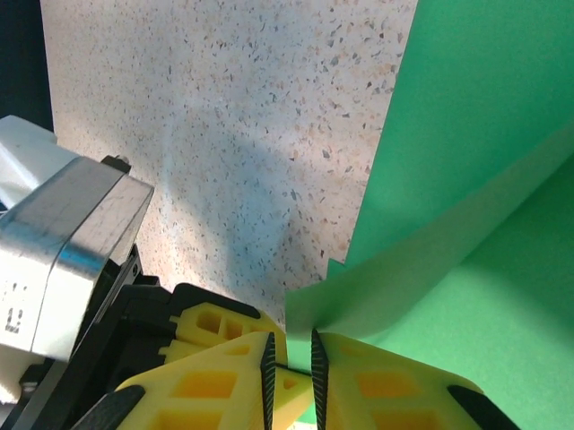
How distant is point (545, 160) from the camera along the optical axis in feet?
0.283

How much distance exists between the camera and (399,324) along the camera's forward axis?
0.416 ft

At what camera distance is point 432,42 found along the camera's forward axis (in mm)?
105

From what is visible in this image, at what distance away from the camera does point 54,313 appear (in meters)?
0.088

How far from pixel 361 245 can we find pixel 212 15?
145mm

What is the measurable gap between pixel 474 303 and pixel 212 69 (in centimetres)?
17.0

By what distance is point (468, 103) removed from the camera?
0.100 metres

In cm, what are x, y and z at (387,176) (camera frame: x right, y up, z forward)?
(3.5, 1.5, 12.4)

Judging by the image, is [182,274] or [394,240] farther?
[182,274]

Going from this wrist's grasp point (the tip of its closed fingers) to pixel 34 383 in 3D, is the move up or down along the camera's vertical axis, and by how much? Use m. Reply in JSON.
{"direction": "down", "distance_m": 0.018}

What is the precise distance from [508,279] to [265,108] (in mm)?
120

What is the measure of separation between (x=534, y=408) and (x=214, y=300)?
11.7 cm

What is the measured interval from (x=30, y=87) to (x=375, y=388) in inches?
25.36

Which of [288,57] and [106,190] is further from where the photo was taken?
[288,57]

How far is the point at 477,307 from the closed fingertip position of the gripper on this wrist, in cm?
5.9

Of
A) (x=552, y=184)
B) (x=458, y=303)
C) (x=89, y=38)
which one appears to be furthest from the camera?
(x=89, y=38)

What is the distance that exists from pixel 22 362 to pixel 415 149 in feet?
0.477

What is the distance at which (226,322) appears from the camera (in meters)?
0.147

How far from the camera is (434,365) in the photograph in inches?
4.75

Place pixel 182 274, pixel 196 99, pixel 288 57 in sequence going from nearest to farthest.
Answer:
pixel 288 57, pixel 196 99, pixel 182 274

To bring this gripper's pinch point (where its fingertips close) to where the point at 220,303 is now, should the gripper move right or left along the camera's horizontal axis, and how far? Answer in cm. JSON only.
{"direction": "left", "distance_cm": 3.1}

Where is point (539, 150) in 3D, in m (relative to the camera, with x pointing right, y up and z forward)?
(0.063, 0.017, 0.087)

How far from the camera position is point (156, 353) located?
0.126 m

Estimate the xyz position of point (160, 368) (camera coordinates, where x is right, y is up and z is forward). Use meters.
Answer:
(-0.025, -0.030, 0.069)

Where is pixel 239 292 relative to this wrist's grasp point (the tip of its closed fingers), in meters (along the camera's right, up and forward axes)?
(-0.031, -0.009, 0.116)

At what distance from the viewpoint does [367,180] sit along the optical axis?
13.0 cm

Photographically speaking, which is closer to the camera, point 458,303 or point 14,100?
point 458,303
